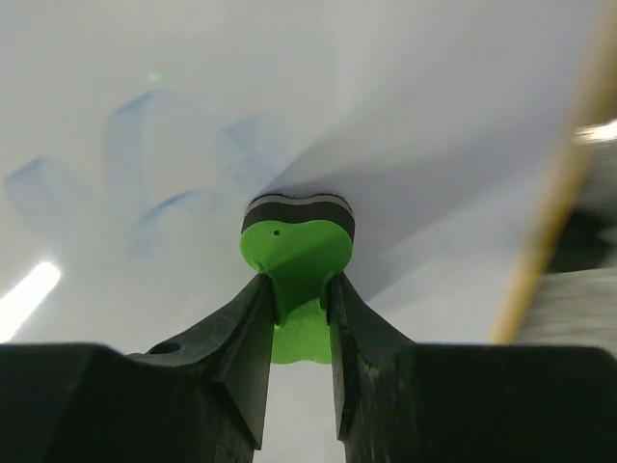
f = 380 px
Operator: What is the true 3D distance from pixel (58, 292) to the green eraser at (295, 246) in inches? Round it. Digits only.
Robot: 4
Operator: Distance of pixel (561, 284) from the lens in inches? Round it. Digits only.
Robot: 7
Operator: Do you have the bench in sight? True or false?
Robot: False.
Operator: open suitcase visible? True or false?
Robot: False.
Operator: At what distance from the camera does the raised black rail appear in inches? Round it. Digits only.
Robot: Not visible.
